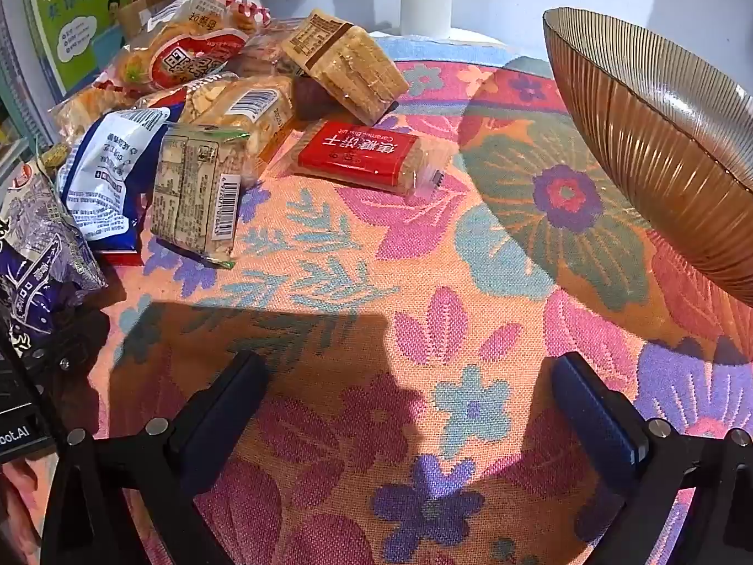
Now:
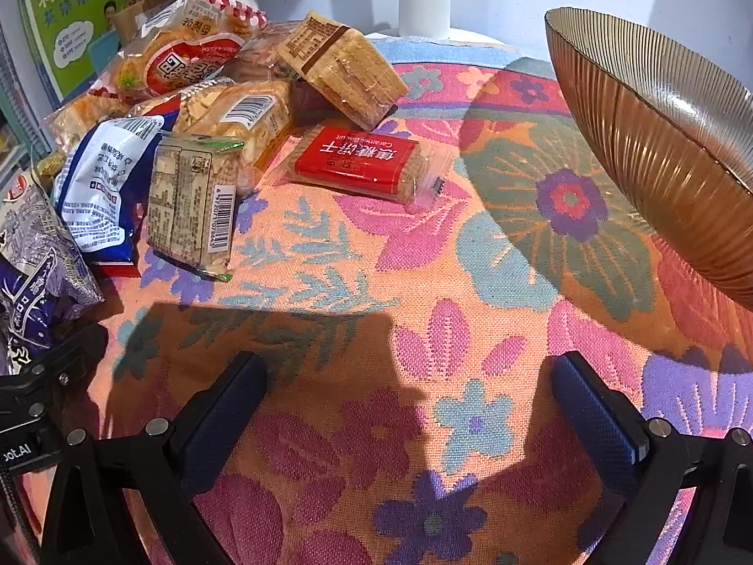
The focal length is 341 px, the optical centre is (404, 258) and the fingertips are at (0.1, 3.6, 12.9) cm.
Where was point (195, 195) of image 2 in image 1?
[201, 183]
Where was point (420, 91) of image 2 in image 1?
[421, 88]
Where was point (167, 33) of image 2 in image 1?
[174, 27]
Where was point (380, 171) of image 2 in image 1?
[381, 164]
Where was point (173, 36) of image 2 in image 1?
[179, 30]
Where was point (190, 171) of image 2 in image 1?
[196, 160]
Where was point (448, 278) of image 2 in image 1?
[446, 267]
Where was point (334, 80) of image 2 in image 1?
[337, 75]
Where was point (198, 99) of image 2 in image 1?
[203, 93]
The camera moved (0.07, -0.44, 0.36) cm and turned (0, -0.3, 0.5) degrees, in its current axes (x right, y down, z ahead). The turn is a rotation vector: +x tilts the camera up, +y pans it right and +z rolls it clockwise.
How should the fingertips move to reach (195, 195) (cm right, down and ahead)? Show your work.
Same point in image 1: (201, 183)
Lens distortion: large, but it mostly cancels out here
Without the rotation = (201, 183) rotated by (0, 0.3, -0.5) degrees = (203, 185)
Disparity in y = 185 - 195 = -10 px
Pixels from centre = 185 - 258 = -73 px
Depth = (focal length × move down - pixels from centre × move ahead) / disparity = (341 × (-0.44) - (-73) × 0.36) / (-10) = (-150.04 - (-26.28)) / (-10) = -123.76 / (-10) = 12.4 cm
Right of the camera ≈ -8.9 cm
Down from the camera ≈ -2.7 cm
Offset = (right, down, depth) - fingertips = (-8.9, -2.7, 12.4) - (0.1, 3.6, 12.9) = (-9.0, -6.3, -0.5) cm
Between the fingers? no
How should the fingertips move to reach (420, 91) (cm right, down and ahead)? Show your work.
Same point in image 1: (421, 88)
Lens distortion: too large to triangulate
Estimated depth ≈ 19.9 cm
Right of the camera ≈ 1.0 cm
Down from the camera ≈ -10.6 cm
Offset = (right, down, depth) - fingertips = (1.0, -10.6, 19.9) - (0.1, 3.6, 12.9) = (0.9, -14.2, 7.0) cm
Between the fingers? no
